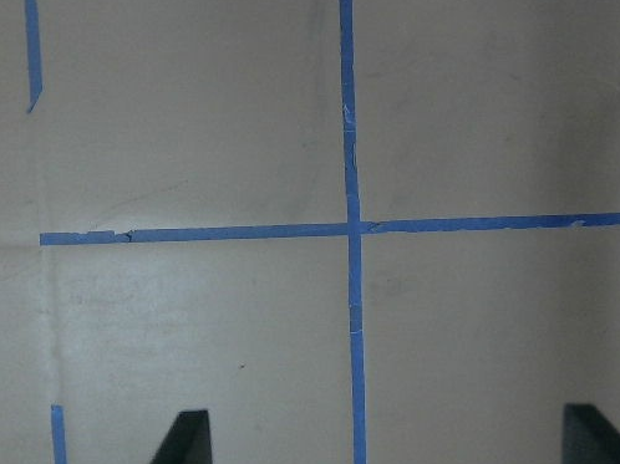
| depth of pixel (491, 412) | 471 millimeters |
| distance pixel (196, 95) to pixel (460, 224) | 231 millimeters |
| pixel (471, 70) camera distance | 440 millimeters |
